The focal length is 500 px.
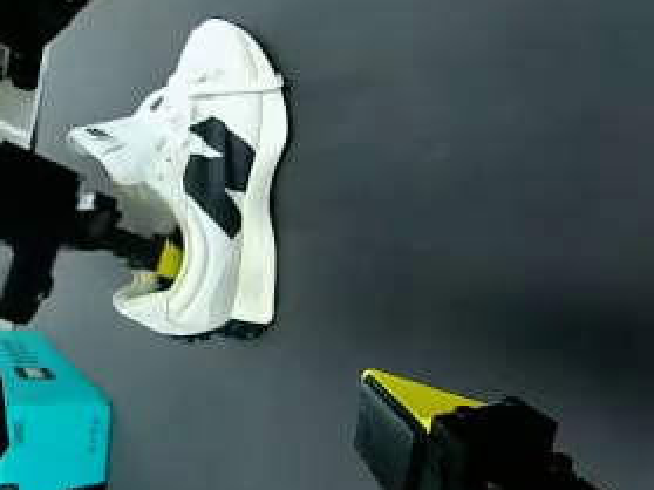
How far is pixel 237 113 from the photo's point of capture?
1.254 feet

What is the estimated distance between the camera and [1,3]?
5.846 ft

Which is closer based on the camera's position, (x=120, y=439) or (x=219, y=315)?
(x=219, y=315)

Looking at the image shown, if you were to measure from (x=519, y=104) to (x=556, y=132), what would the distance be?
31 mm

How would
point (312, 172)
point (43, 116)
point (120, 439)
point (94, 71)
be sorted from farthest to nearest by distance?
point (43, 116) > point (94, 71) > point (120, 439) > point (312, 172)

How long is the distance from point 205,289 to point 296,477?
0.17 meters

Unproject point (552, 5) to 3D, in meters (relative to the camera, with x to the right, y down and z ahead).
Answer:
(0.150, -0.137, 0.260)

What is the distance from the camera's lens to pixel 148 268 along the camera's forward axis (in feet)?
1.19

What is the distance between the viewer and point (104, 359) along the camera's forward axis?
627 mm

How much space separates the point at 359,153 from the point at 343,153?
0.01m

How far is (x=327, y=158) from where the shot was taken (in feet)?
1.26

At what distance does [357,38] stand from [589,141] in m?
0.20

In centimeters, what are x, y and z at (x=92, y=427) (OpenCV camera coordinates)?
(-29.5, 25.4, 57.7)

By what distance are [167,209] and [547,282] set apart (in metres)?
0.27

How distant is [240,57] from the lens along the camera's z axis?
1.270 feet

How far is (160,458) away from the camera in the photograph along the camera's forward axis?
506 millimetres

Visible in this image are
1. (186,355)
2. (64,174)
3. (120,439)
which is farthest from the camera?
(120,439)

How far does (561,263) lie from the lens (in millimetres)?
259

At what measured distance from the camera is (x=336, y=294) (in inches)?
14.46

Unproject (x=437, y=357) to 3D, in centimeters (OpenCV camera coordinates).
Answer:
(7.3, 7.1, 30.7)

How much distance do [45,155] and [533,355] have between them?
0.99m

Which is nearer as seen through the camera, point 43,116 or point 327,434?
point 327,434
